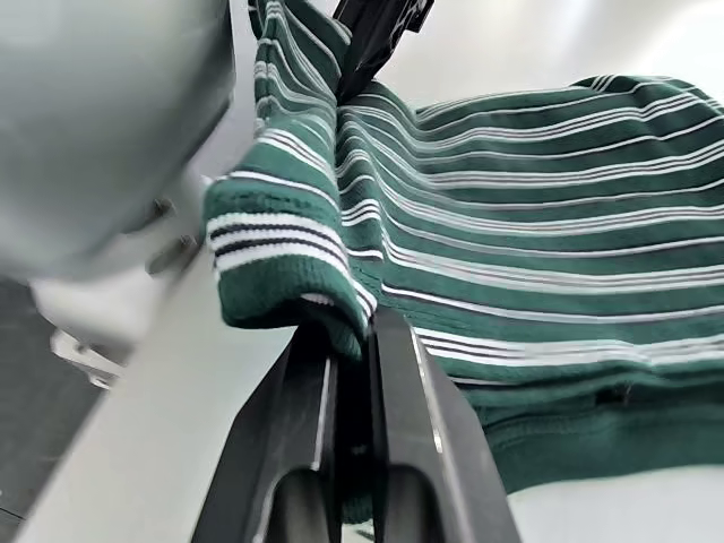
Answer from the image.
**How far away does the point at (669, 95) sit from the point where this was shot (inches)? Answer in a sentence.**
I'd estimate 8.0 inches.

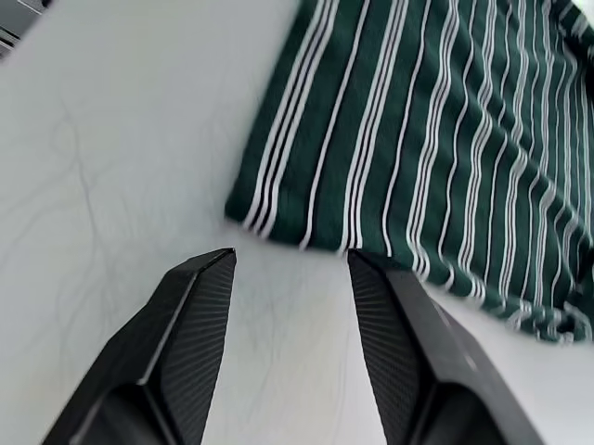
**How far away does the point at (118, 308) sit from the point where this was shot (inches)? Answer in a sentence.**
I'd estimate 3.9 inches.

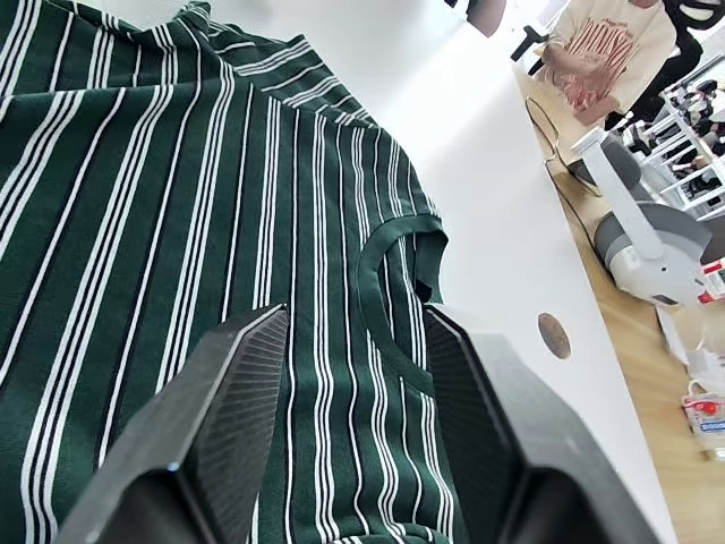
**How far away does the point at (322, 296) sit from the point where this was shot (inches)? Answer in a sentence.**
I'd estimate 8.0 inches.

